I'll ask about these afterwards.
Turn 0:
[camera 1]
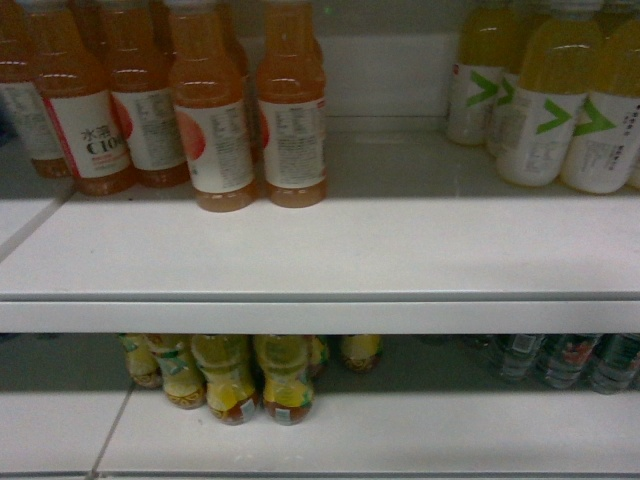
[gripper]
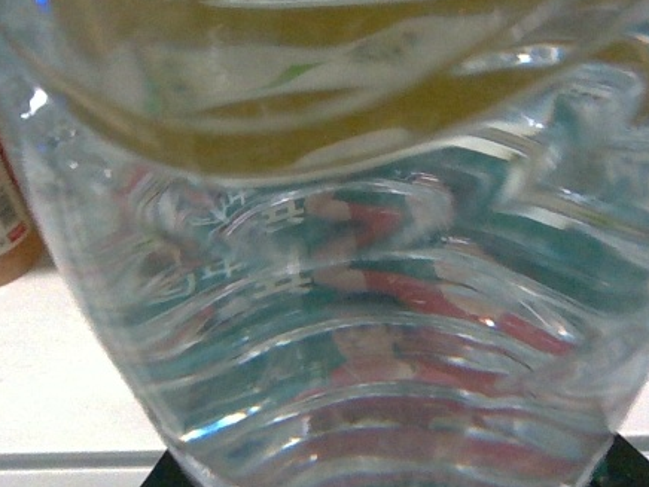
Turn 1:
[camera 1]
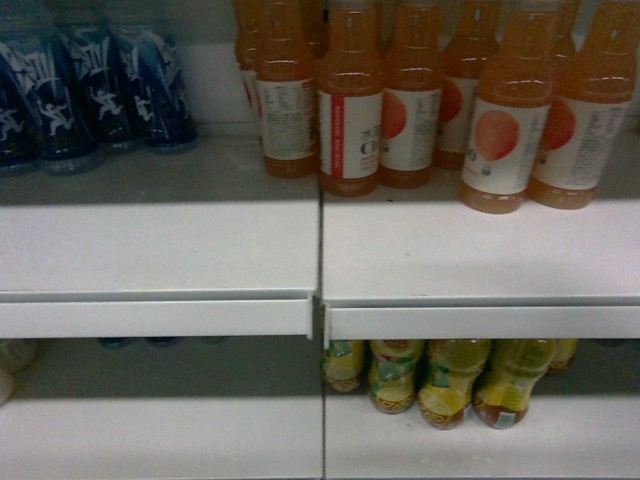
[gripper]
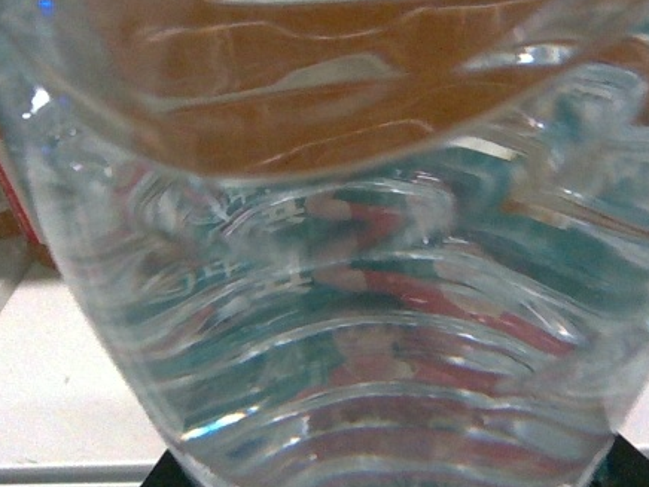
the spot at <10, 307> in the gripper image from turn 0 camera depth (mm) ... 379
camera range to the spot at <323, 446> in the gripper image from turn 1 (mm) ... 82
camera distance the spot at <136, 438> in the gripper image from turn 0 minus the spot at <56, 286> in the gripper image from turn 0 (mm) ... -106
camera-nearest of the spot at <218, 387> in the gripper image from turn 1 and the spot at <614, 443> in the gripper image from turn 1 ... spot at <614, 443> in the gripper image from turn 1
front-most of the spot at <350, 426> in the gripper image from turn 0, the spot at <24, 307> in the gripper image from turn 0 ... spot at <350, 426> in the gripper image from turn 0
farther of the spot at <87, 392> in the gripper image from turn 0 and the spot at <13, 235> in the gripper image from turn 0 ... spot at <13, 235> in the gripper image from turn 0
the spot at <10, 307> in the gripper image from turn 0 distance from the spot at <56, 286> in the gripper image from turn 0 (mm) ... 30
